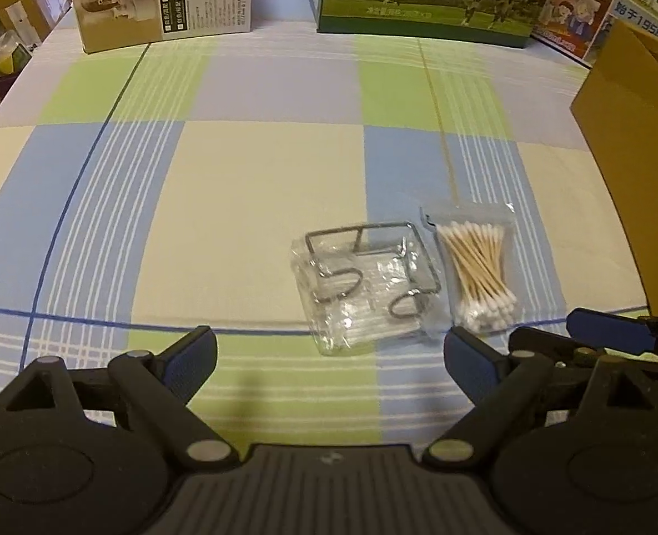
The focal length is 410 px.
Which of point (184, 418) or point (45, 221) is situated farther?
point (45, 221)

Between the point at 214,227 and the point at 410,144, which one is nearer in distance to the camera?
the point at 214,227

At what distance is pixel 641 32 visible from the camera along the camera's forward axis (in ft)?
0.91

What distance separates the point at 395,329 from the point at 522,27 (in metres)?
0.41

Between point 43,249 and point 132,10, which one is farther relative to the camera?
point 132,10

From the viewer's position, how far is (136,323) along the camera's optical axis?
22.6 centimetres

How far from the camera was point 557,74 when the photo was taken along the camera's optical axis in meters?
0.42

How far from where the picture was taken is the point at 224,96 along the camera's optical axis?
32.3 centimetres

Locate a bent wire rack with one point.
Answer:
(371,284)

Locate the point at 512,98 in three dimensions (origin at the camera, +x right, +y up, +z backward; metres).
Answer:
(0.192, 0.173, -0.376)

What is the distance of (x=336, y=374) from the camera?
22.9 centimetres

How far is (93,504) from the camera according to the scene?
0.04m

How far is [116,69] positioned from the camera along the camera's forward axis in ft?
1.07

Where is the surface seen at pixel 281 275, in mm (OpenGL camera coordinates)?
(-29, -5, -253)

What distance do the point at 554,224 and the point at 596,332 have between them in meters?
0.13

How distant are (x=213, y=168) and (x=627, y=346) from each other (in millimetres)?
290

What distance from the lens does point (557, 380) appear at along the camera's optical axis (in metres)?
0.09

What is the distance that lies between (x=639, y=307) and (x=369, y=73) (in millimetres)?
324
